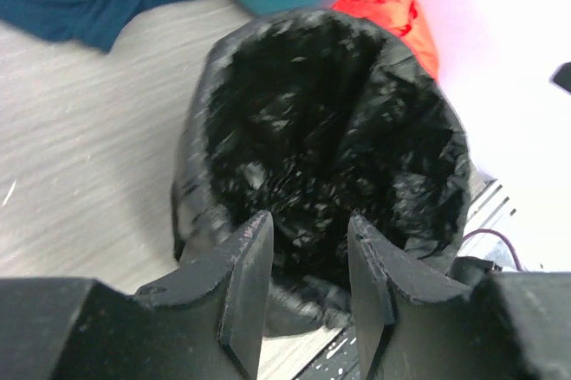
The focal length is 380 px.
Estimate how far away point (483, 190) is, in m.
0.769
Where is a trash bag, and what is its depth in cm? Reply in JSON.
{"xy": [324, 138], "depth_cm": 43.7}
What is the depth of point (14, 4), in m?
0.420
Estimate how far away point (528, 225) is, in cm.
78.1
